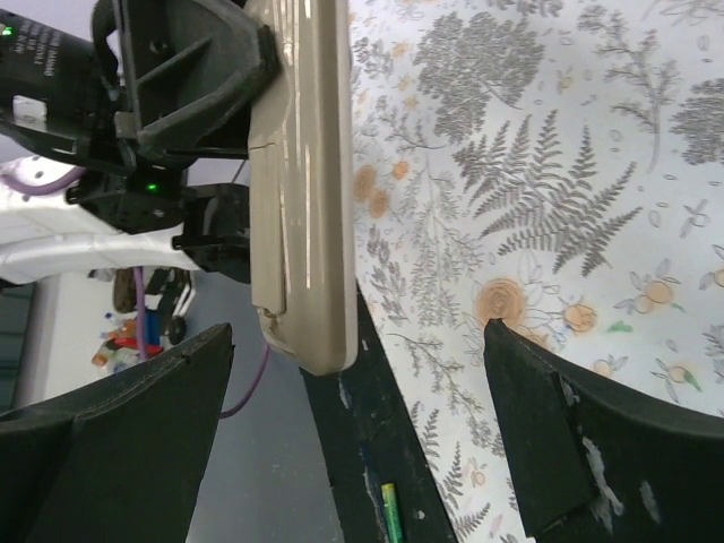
distance camera the spot at pixel <216, 464>
Reply in plain English.
24.3 inches from the camera.

distance camera the spot at pixel <259, 300>
Reply in plain English.
6.2 inches from the camera.

distance camera the spot at pixel <80, 364>
Reply in plain English.
86.5 inches from the camera.

